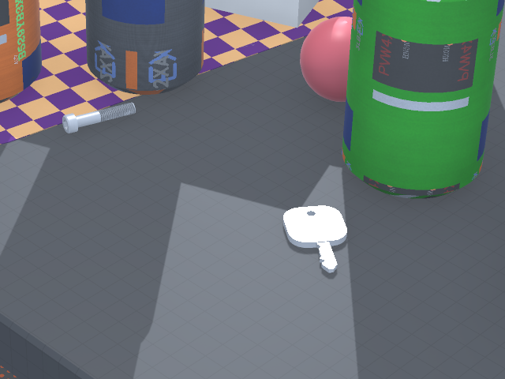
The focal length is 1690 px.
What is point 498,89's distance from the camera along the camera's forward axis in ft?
2.869

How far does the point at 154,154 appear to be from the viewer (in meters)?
0.814

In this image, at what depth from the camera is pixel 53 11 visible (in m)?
0.925

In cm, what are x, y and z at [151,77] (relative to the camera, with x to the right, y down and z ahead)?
(-5.0, -5.6, 84.5)

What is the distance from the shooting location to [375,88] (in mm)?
760

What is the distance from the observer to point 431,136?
764 millimetres

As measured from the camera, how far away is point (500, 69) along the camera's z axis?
35.10 inches

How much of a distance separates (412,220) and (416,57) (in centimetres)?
8.1

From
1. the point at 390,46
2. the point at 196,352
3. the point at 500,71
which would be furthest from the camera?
the point at 500,71

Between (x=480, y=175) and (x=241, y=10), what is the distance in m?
0.188

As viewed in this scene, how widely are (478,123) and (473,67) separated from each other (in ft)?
0.113

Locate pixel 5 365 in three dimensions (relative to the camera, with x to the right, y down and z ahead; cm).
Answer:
(-10.6, 7.5, 72.4)

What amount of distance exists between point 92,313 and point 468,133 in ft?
0.632

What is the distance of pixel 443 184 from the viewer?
0.782 metres

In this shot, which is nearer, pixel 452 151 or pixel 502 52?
pixel 452 151

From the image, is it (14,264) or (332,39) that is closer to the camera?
(14,264)

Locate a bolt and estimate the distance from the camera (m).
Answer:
[95,117], 0.828 m

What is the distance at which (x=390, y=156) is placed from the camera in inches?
30.48
